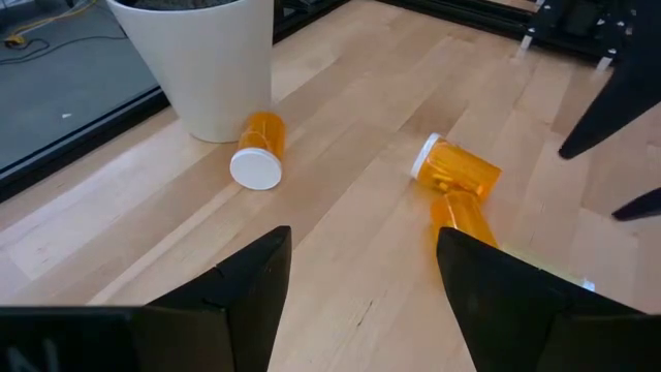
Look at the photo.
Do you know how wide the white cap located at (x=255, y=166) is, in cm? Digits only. 4.5
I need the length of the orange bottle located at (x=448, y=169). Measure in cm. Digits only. 6.8
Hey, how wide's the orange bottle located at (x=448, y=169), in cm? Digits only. 4.0
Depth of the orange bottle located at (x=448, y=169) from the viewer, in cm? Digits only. 29.5
